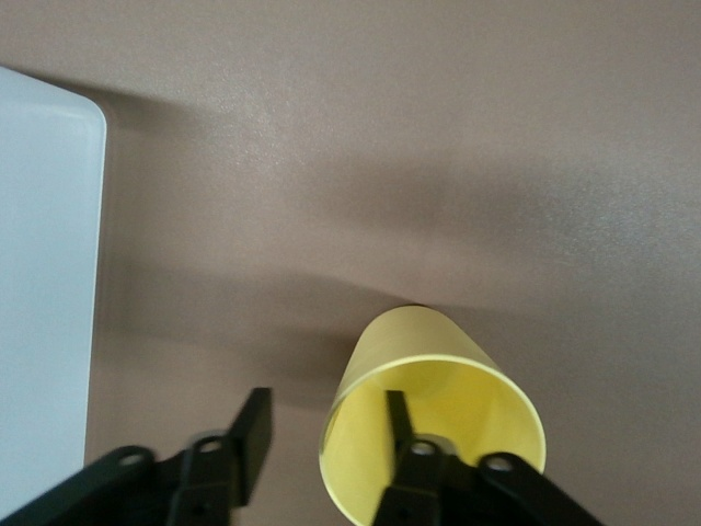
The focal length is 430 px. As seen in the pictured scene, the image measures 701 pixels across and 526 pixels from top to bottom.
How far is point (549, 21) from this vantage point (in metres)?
0.185

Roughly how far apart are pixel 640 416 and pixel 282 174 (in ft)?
0.743

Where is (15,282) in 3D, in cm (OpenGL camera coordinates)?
(-13.2, -0.6, -16.4)

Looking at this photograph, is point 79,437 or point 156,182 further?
point 79,437

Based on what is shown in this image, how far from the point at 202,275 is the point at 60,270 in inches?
2.40

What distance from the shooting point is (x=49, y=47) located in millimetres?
195

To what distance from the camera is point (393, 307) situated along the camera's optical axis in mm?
217

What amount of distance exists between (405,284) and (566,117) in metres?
0.107

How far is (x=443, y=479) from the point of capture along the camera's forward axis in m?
0.105

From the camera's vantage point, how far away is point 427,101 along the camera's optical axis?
0.637ft

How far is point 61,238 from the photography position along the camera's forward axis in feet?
0.605

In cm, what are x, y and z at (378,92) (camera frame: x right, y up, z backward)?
(1.1, 8.0, -19.4)

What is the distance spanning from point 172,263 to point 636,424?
0.854ft

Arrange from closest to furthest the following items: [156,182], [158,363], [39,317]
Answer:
[39,317], [156,182], [158,363]

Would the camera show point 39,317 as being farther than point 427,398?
No

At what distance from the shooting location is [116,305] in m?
0.223

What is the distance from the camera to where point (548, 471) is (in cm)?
23.5

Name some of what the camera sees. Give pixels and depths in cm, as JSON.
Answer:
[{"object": "pale tray", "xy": [44, 297], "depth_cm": 18.2}, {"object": "cup", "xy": [427, 416], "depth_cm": 21.6}, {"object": "brown tabletop", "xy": [416, 144], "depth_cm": 19.9}]
